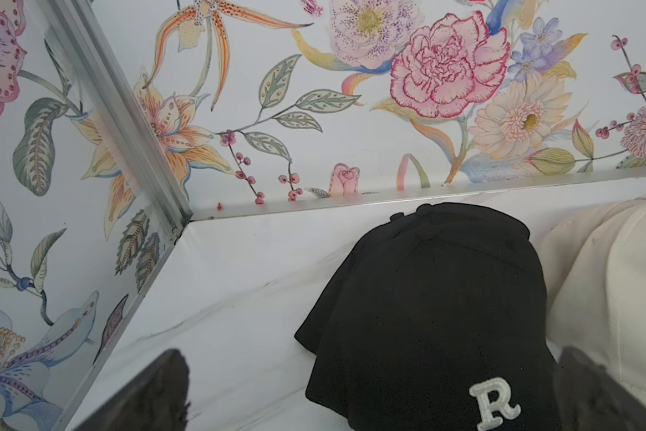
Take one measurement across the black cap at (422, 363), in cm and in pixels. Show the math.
True size ≈ 17.9 cm
Opposite edges: (309, 381), (544, 344)
Apparent size = √((544 - 309)² + (381 - 344)²) = 238 px
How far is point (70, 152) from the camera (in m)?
0.449
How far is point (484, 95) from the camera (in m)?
0.510
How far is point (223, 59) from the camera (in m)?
0.490
